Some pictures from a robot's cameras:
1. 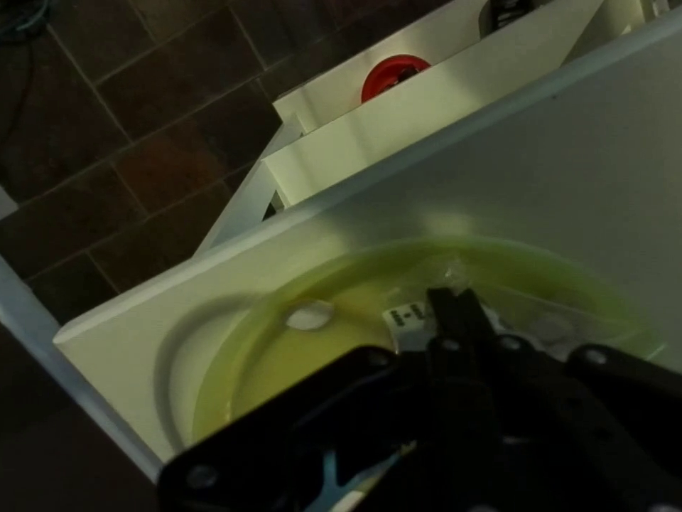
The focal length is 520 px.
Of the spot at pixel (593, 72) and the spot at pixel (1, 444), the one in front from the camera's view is the spot at pixel (593, 72).
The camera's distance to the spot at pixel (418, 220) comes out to 182 millimeters.
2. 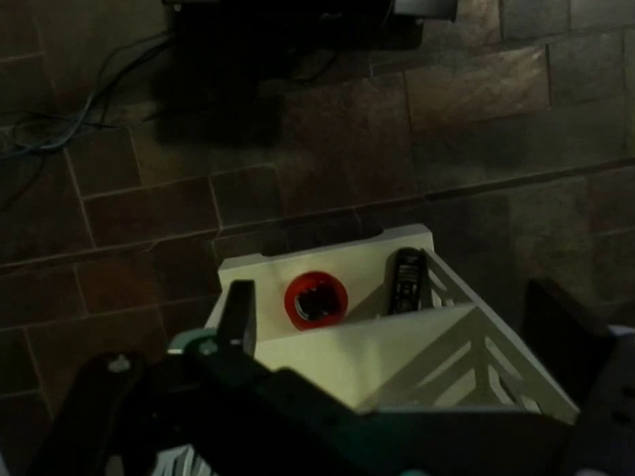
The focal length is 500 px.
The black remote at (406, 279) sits 940 millimeters from the camera.
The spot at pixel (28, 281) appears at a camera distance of 1094 millimeters.
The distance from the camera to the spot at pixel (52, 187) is 1145 millimeters.
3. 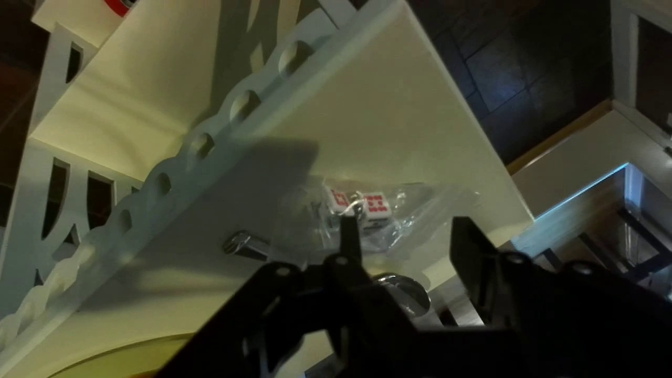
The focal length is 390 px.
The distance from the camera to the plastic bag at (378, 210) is 232 millimeters.
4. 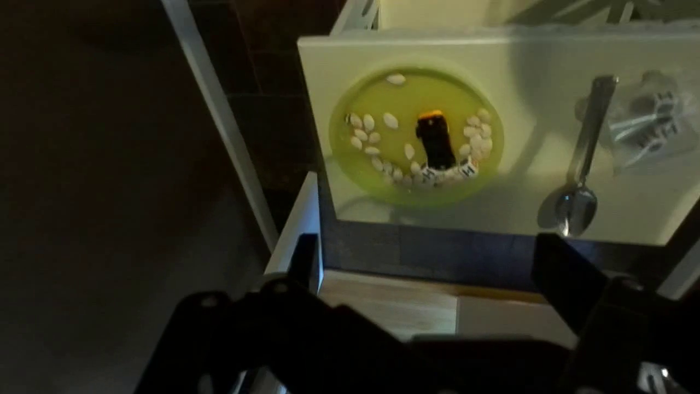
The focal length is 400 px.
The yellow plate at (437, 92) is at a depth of 396 millimeters.
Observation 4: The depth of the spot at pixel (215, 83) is 1298 millimeters.
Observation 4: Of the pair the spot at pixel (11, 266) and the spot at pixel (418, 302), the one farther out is the spot at pixel (418, 302).
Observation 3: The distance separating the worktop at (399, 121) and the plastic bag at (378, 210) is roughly 65 millimeters.
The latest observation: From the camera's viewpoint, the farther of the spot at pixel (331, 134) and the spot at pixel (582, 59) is the spot at pixel (331, 134).
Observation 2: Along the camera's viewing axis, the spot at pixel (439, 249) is 1079 millimeters out.
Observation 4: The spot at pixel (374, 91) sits 410 millimeters from the camera.
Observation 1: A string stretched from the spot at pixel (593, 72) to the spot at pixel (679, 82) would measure 28 millimeters.
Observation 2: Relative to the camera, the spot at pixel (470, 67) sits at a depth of 1104 millimeters.
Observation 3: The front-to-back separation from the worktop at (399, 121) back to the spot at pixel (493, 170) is 67 millimeters.
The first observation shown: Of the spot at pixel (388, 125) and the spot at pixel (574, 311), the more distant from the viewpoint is the spot at pixel (388, 125).
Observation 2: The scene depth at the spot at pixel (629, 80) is 1105 millimeters.
